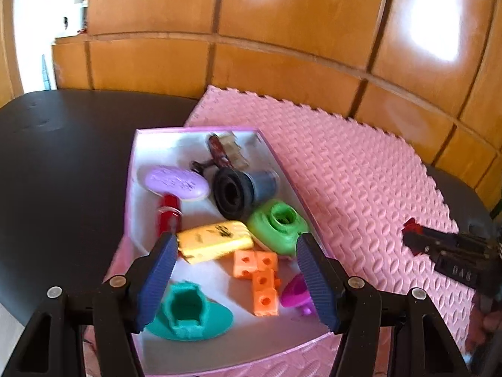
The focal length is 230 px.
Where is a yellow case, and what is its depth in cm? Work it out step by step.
Location: (209, 241)
Endpoints: (211, 224), (218, 257)
Size in pixels = sqrt((218 - 211)**2 + (257 - 224)**2) = 34 px
True size ~ 3.1 cm
Depth = focal length * true size / size in pixels = 230 * 3.1 / 34 = 21.0 cm
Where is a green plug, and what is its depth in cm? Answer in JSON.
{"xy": [276, 225], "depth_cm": 21.1}
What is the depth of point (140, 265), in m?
0.08
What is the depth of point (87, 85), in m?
0.57
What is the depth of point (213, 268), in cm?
20.6
